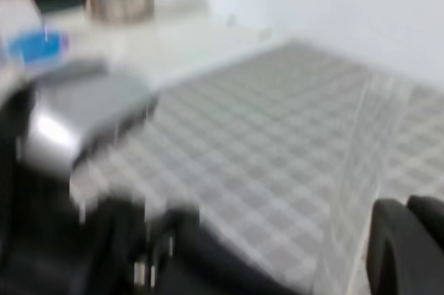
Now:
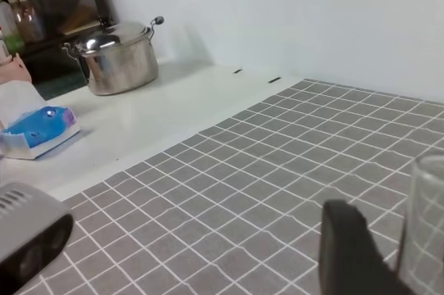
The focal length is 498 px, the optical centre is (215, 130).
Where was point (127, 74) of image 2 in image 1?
[124, 5]
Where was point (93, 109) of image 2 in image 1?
[86, 38]
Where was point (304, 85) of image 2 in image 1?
[292, 47]
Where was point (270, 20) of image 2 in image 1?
out of view
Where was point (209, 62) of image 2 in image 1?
[205, 5]
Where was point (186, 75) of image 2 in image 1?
[181, 17]
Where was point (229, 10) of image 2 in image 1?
out of view
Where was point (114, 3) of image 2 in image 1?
out of view
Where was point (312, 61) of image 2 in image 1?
[303, 25]
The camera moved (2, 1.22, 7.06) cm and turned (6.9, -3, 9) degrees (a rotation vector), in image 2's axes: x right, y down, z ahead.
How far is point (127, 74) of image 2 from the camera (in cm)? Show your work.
Same point in image 1: (124, 5)
Lens distortion: small
Without the rotation = (124, 5) rotated by (-6.9, 3, -9) degrees = (139, 81)
Disparity in x = 139 - 127 = 12 px
Pixels from centre = 139 - 215 = -76 px
Depth = (focal length * move right - pixels from centre * move ahead) / disparity = (498 * 2 - (-76) * 7.06) / 12 = (996 - (-536.56)) / 12 = 1532.56 / 12 = 127.7 cm
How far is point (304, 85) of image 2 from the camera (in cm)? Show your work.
Same point in image 1: (292, 47)
Lens distortion: small
Without the rotation = (292, 47) rotated by (-6.9, 3, -9) degrees = (308, 94)
Disparity in y = 94 - 85 = 9 px, too small to triangulate
Depth: about 100.5 cm
